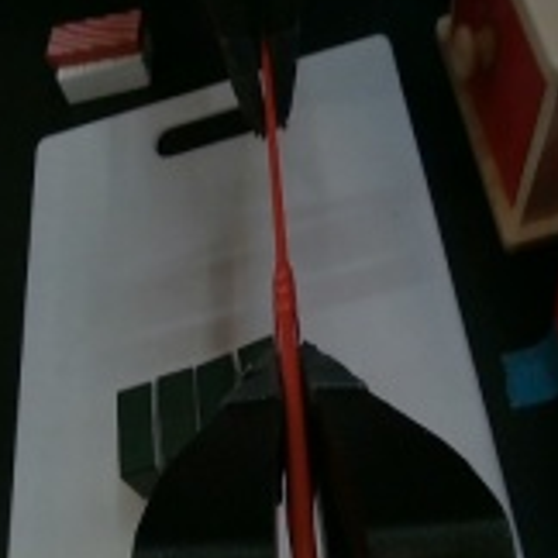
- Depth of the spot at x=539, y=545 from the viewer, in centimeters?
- About 26.3 centimeters
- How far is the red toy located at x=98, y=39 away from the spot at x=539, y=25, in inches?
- About 12.8 inches
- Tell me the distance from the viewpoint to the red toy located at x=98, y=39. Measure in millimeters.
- About 434 millimeters
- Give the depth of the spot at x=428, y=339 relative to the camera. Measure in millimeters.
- About 316 millimeters
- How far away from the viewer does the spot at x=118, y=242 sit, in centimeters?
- About 38.6 centimeters
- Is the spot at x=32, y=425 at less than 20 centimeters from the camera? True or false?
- False
